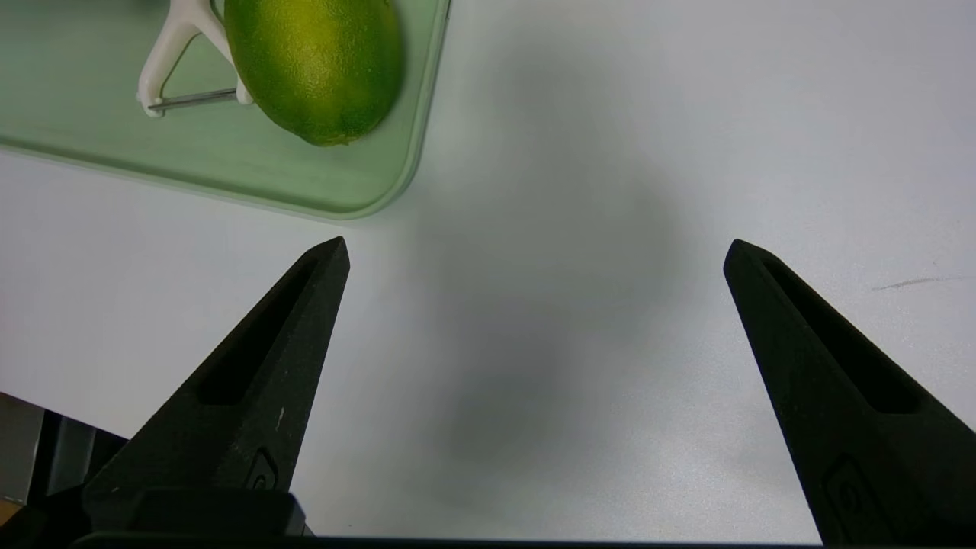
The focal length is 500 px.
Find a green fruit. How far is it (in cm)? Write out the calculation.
Location: (316, 48)
Opposite edges: (238, 72), (402, 72)
Size in the image = 402 − 238 = 164 px
Actual size ≈ 6.3 cm
Depth = focal length × actual size / size in the image = 500 × 6.3 / 164 = 19.2 cm
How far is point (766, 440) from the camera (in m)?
0.194
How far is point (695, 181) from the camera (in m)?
0.200
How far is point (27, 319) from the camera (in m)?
0.289
